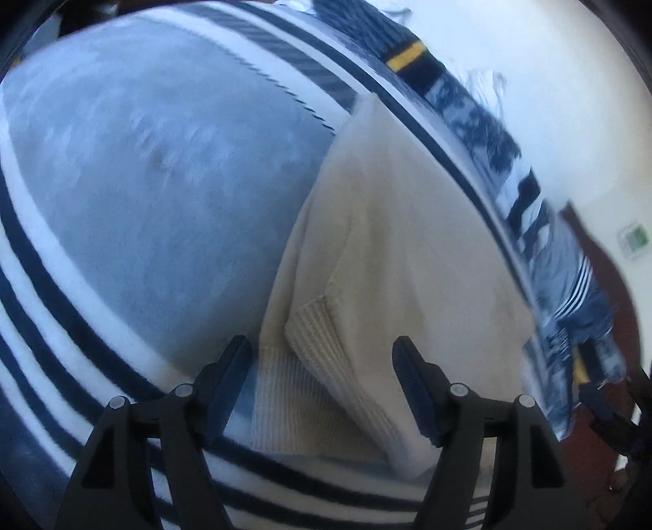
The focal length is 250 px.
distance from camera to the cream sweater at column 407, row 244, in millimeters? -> Approximately 199 mm
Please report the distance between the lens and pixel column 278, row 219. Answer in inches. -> Approximately 6.5 in
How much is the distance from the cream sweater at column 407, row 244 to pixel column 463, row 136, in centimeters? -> Approximately 73.9 cm
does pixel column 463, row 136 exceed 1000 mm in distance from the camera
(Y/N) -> N
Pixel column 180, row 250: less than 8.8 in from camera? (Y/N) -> Y
